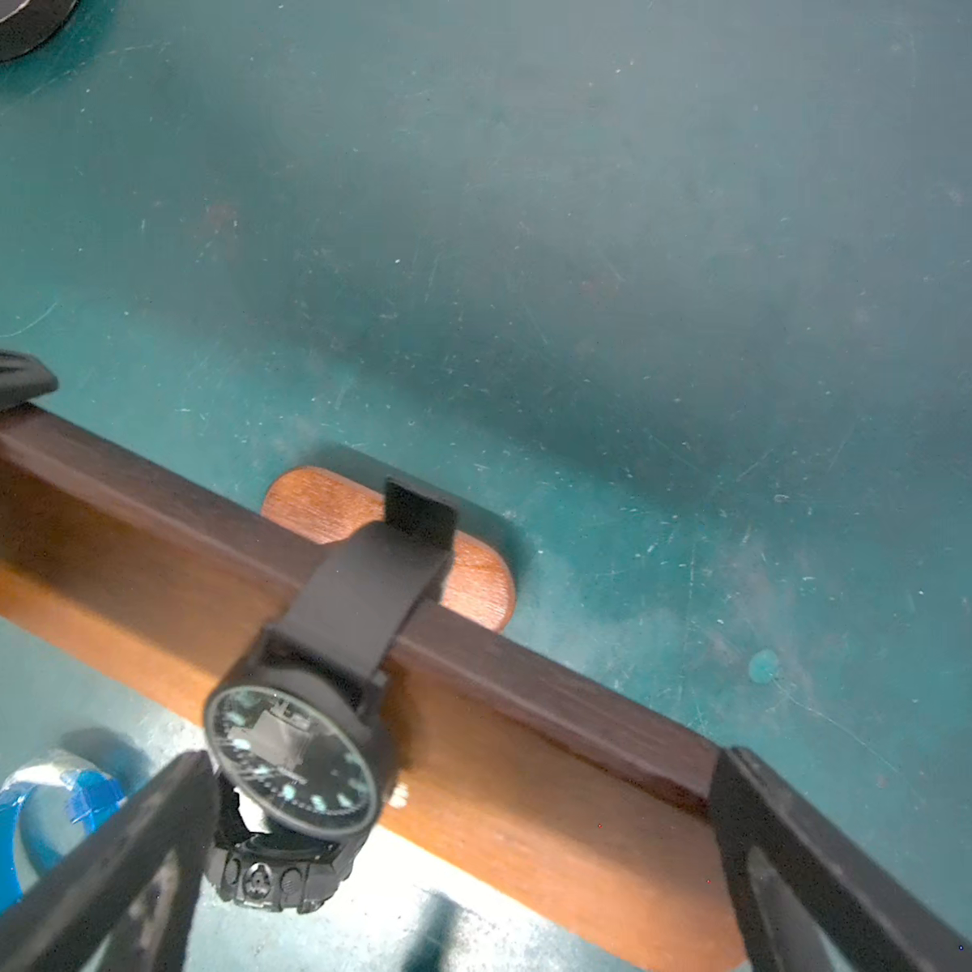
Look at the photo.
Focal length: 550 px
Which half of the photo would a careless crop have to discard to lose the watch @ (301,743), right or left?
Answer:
left
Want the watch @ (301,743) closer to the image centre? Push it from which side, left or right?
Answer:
left
